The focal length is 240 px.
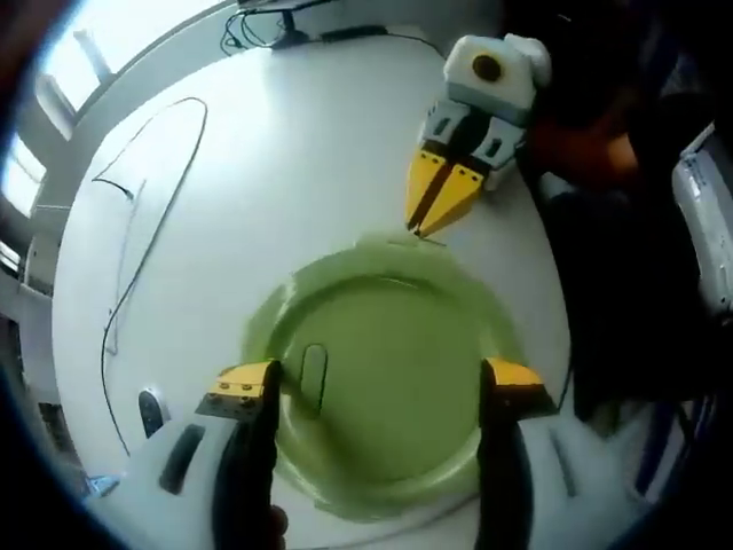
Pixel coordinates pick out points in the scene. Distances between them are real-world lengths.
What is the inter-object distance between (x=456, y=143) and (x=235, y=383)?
20.2 centimetres

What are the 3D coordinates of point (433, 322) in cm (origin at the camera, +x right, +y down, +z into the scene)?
(3.3, 3.1, 12.8)

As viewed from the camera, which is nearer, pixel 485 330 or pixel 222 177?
pixel 485 330

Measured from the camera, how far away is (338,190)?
0.237 meters

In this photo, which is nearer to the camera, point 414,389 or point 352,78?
point 414,389

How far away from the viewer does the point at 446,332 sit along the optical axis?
126 mm

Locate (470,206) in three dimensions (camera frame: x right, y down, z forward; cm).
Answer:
(6.3, -3.9, 14.5)

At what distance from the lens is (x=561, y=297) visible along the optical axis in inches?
7.93

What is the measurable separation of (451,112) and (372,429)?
22.8 centimetres

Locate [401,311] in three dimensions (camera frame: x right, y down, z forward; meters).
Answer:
(0.016, 0.024, 0.130)

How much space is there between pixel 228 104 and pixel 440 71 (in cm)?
38.7

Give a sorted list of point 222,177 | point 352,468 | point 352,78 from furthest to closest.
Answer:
1. point 352,78
2. point 222,177
3. point 352,468

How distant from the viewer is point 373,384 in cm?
11.8

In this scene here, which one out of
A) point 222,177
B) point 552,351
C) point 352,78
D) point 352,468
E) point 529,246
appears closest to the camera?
point 352,468

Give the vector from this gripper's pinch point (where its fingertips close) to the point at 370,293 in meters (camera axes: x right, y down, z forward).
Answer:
(0.001, -0.035, 0.008)

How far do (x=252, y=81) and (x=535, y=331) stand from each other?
596mm

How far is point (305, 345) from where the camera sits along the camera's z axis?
0.124m

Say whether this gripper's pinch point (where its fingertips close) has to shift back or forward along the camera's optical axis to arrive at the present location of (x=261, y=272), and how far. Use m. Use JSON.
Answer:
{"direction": "forward", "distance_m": 0.088}

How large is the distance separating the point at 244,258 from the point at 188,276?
8.0 centimetres

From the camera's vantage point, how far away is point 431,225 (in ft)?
0.454

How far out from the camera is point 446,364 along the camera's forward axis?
0.396 feet

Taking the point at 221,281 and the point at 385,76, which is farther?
the point at 385,76

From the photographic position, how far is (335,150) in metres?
0.254

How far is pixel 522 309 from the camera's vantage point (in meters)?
0.199

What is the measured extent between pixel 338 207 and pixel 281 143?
130mm

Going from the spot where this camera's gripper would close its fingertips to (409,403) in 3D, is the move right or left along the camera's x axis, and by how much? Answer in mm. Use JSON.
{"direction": "right", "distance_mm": 22}

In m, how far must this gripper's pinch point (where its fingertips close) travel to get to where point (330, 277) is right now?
0.049
